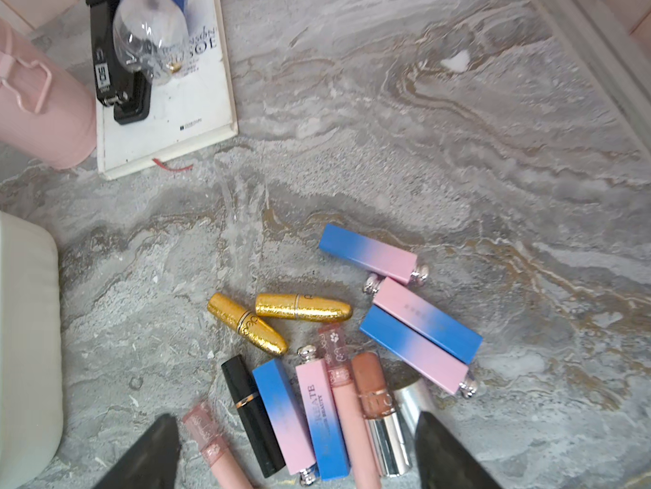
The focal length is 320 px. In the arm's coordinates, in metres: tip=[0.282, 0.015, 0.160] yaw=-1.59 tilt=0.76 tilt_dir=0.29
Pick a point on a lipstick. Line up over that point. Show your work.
Lipstick: pixel (251, 327)
Spot straight below the gripper: (354, 378)
Offset right in the picture: about -0.079 m
Offset up in the picture: about 0.031 m
Picture right, in the arm's axes = (cos(yaw), sin(yaw)) = (cos(-1.59), sin(-1.59)) = (-0.019, -1.000)
Picture up, in the arm's axes = (-sin(yaw), cos(yaw)) = (1.000, -0.019)
Move = offset right * picture right + offset up * picture up = -0.079 * (-0.019, -1.000) + 0.031 * (1.000, -0.019) = (0.033, 0.078) m
Goal = tip + move = (0.282, 0.015) + (0.033, 0.078) = (0.315, 0.093) m
Distance to move = sqrt(0.033^2 + 0.078^2) = 0.085 m
Lined up to begin with (within 0.02 m)? 0.085 >= 0.02, so no
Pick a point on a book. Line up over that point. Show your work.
Book: pixel (190, 119)
Spot straight below the gripper: (354, 378)
Offset right in the picture: about -0.147 m
Offset up in the picture: about 0.214 m
Picture right, in the arm's axes = (cos(yaw), sin(yaw)) = (cos(-1.59), sin(-1.59)) = (-0.019, -1.000)
Picture up, in the arm's axes = (-sin(yaw), cos(yaw)) = (1.000, -0.019)
Move = offset right * picture right + offset up * picture up = -0.147 * (-0.019, -1.000) + 0.214 * (1.000, -0.019) = (0.217, 0.143) m
Goal = tip + move = (0.282, 0.015) + (0.217, 0.143) = (0.499, 0.158) m
Distance to move = sqrt(0.217^2 + 0.143^2) = 0.260 m
Lined up to begin with (within 0.02 m)? 0.260 >= 0.02, so no
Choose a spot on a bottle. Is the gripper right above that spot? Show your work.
Bottle: pixel (149, 19)
Spot straight below the gripper: (354, 378)
Offset right in the picture: about -0.157 m
Offset up in the picture: about 0.272 m
Picture right, in the arm's axes = (cos(yaw), sin(yaw)) = (cos(-1.59), sin(-1.59)) = (-0.019, -1.000)
Picture up, in the arm's axes = (-sin(yaw), cos(yaw)) = (1.000, -0.019)
Move = offset right * picture right + offset up * picture up = -0.157 * (-0.019, -1.000) + 0.272 * (1.000, -0.019) = (0.275, 0.152) m
Goal = tip + move = (0.282, 0.015) + (0.275, 0.152) = (0.557, 0.167) m
Distance to move = sqrt(0.275^2 + 0.152^2) = 0.314 m
Lined up (within 0.02 m)? 0.314 >= 0.02, so no
